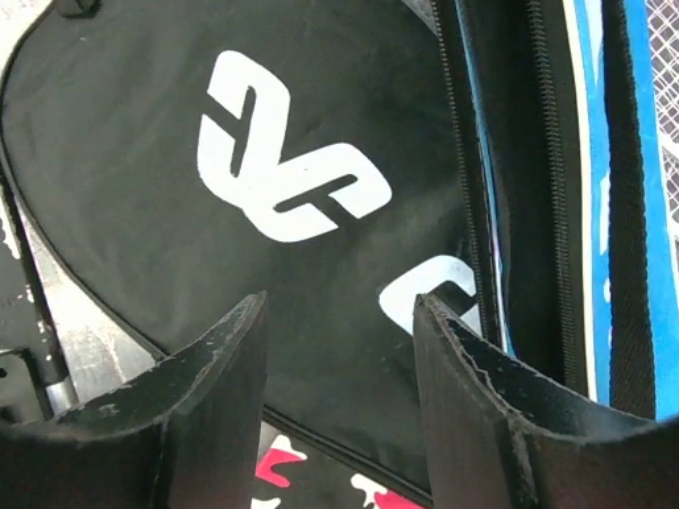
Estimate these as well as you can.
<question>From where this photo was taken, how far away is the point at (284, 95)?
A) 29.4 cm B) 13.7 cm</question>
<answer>A</answer>
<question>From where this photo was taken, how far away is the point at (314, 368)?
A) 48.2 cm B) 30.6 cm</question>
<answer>B</answer>
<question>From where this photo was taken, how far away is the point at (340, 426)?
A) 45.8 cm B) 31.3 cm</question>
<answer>B</answer>
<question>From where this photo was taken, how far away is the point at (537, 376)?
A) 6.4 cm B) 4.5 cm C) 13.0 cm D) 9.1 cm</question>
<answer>D</answer>
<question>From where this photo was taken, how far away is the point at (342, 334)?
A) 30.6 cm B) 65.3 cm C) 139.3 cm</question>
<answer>A</answer>
